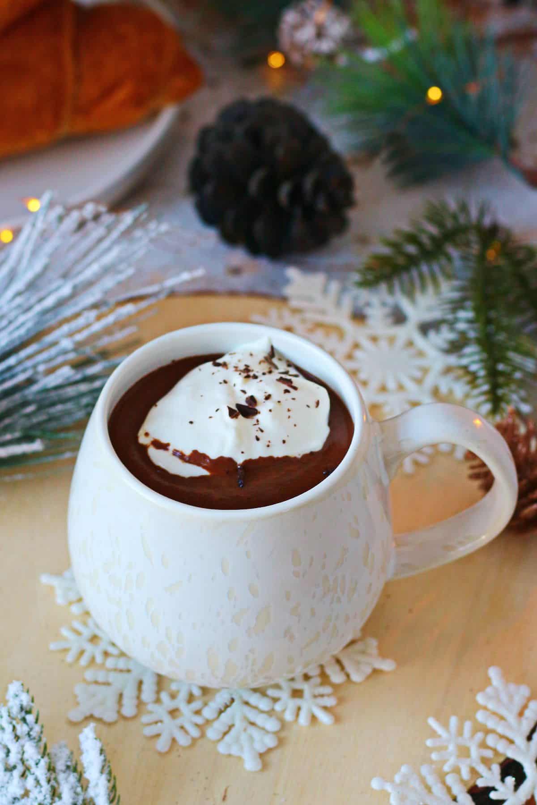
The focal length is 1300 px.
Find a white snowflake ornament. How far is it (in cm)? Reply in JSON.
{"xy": [187, 709], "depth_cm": 37.8}
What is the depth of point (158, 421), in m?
0.365
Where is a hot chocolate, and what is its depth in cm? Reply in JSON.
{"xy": [232, 430], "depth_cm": 35.5}
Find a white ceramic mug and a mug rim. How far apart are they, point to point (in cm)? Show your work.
White ceramic mug: at (265, 551), depth: about 34.1 cm
Mug rim: at (232, 512), depth: about 33.6 cm
Gap across the image: about 1.4 cm
Depth gap = 34.1 - 33.6 = 0.5 cm
Total distance = sqrt(gap across the image^2 + depth gap^2) = sqrt(1.4^2 + 0.5^2) = 1.5 cm
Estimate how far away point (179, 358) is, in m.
0.397
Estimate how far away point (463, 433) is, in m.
0.361
